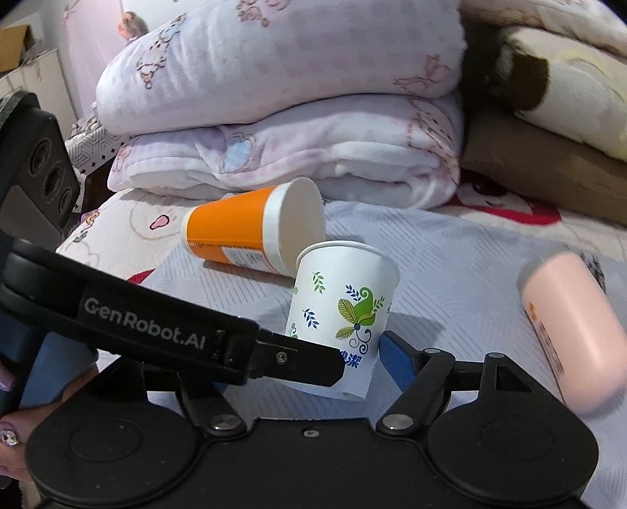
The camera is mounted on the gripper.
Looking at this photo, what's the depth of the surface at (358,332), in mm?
129 mm
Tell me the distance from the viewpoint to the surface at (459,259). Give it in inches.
9.4 in
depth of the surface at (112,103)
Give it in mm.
346 mm
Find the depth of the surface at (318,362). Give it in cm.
9.9 cm
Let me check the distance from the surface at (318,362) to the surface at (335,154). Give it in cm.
24.9 cm
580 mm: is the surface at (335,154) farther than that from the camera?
No
